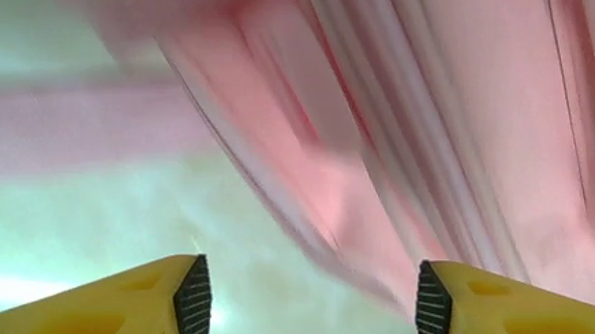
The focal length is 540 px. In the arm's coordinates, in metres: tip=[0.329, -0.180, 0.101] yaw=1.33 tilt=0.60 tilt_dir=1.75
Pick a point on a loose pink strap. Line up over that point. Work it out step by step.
Loose pink strap: at (33, 132)
Spot straight below the gripper: (164, 144)
Gap right in the image ≈ -0.036 m
Gap up in the image ≈ 0.010 m
Image right, in the arm's axes = (cos(yaw), sin(yaw)) = (cos(1.33), sin(1.33)) = (0.238, 0.971)
Image up, in the arm's axes = (-sin(yaw), cos(yaw)) = (-0.971, 0.238)
Move = gap right * image right + gap up * image up = -0.036 * (0.238, 0.971) + 0.010 * (-0.971, 0.238) = (-0.018, -0.033) m
Goal = tip + move = (0.329, -0.180) + (-0.018, -0.033) = (0.311, -0.213) m
Distance to move = sqrt((-0.018)^2 + (-0.033)^2) = 0.038 m
Lined up already (within 0.02 m)? 0.038 >= 0.02, so no
